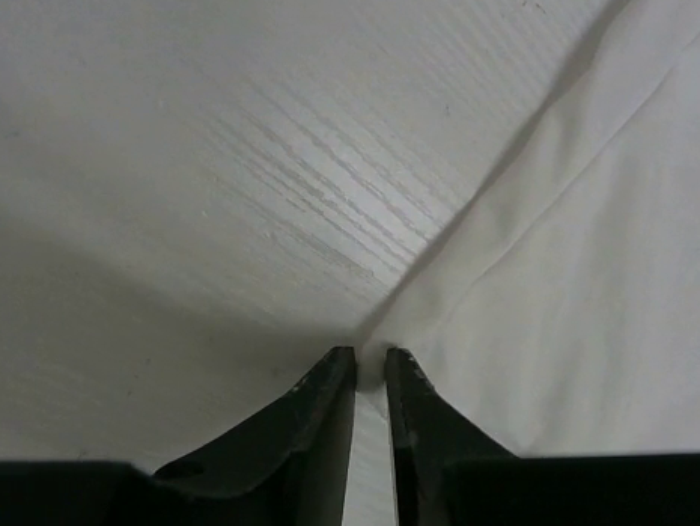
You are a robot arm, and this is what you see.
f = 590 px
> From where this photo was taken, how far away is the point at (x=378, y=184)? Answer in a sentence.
The camera is separated from the point at (x=378, y=184) by 0.149 m.
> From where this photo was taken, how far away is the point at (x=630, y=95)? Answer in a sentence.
The camera is separated from the point at (x=630, y=95) by 0.176 m.
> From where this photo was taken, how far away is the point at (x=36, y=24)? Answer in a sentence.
The camera is separated from the point at (x=36, y=24) by 0.117 m.
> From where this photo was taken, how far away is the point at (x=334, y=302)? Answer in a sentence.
The camera is separated from the point at (x=334, y=302) by 0.149 m.
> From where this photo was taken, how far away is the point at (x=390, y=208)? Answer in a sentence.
The camera is separated from the point at (x=390, y=208) by 0.151 m.
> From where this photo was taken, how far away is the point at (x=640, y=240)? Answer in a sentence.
The camera is separated from the point at (x=640, y=240) by 0.187 m.
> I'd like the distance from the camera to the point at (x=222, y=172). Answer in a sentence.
The point at (x=222, y=172) lies at roughly 0.134 m from the camera.
